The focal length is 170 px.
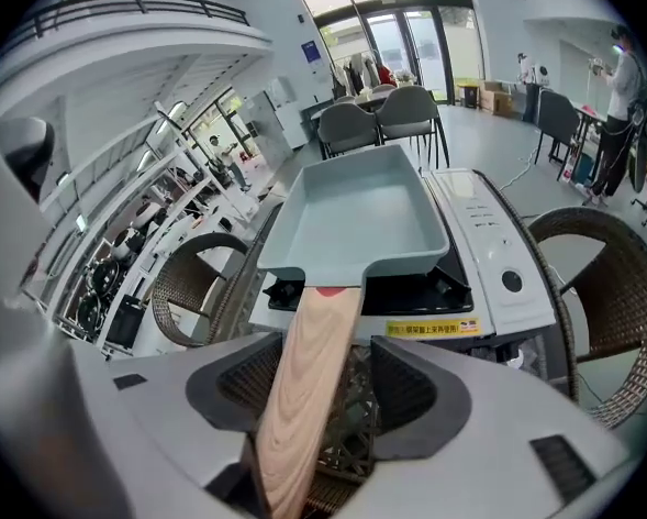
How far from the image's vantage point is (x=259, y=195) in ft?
9.154

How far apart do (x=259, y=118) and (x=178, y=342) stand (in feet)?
14.772

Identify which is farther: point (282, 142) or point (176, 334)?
point (282, 142)

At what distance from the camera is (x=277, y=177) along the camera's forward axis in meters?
2.771

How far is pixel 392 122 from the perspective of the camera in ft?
3.189

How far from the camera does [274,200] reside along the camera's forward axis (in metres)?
2.094

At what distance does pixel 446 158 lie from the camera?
1.218 metres

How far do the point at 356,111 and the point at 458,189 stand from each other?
1.171 m

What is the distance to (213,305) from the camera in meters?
0.806

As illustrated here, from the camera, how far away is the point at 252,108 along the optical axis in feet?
9.350

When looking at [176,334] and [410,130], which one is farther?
[410,130]

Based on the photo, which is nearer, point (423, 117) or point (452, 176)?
point (452, 176)

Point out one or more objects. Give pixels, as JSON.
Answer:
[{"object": "square grey-blue frying pan", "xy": [359, 216]}, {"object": "white stove", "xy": [486, 243]}]

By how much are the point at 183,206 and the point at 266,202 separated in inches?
43.49

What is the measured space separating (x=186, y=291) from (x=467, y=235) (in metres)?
1.003

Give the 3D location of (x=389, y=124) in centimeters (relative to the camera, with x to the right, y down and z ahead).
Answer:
(49.8, -100.9, 99.7)

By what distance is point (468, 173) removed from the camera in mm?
198

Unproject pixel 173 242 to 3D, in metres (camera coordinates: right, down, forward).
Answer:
(-1.885, -0.203, 1.665)
